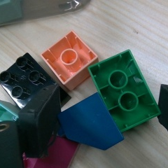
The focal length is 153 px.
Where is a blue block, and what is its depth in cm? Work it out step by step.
Pixel: (89, 122)
Edges: (70, 138), (110, 115)
Span in pixels = sqrt((110 - 70)^2 + (138 - 115)^2) = 46 px
True span ≈ 2.8 cm
Depth = focal length * true span / span in pixels = 153 * 2.8 / 46 = 9.3 cm
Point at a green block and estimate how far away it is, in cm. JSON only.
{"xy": [122, 91], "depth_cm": 11.1}
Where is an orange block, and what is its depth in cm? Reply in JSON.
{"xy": [69, 59], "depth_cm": 12.2}
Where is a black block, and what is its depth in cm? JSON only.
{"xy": [23, 79], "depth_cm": 11.4}
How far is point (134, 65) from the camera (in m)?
0.111
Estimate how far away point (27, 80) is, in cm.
11.4
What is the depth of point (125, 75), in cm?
10.9
